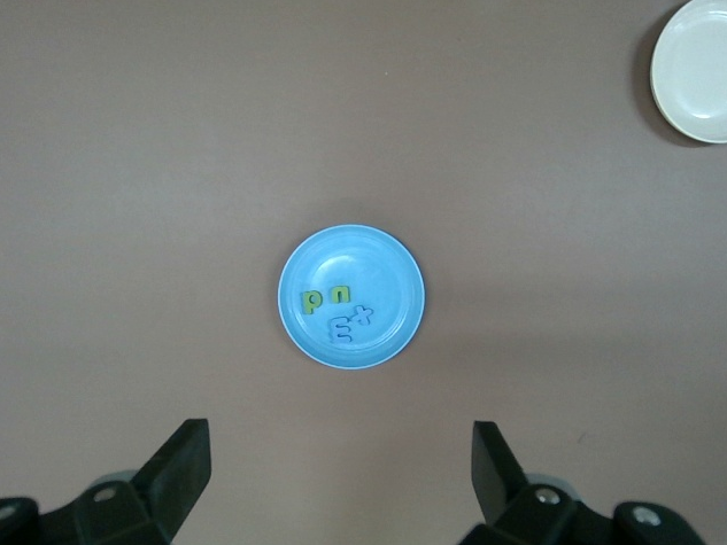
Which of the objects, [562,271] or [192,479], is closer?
[192,479]

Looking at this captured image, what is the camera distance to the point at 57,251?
2.032 ft

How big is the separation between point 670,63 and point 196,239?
705 millimetres

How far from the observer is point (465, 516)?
0.66 meters

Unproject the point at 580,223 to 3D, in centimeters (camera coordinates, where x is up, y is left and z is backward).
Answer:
(7.1, -31.2, -63.4)

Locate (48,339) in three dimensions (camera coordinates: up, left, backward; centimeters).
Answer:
(-9.4, 44.5, -62.8)

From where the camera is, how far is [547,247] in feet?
2.08

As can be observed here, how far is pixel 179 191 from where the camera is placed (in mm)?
617

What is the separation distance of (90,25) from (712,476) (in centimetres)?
110.7

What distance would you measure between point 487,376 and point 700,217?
0.39 meters

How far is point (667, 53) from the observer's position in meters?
0.61

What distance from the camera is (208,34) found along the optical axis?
0.60 meters

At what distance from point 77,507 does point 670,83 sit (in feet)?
2.57

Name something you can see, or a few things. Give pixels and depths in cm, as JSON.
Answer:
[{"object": "blue plate", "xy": [394, 273], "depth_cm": 62.7}, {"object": "cream-white plate", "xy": [694, 69], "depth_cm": 61.8}]

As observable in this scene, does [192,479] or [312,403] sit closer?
[192,479]

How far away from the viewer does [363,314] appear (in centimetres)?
63.1

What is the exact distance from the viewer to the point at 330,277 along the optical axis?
2.056ft
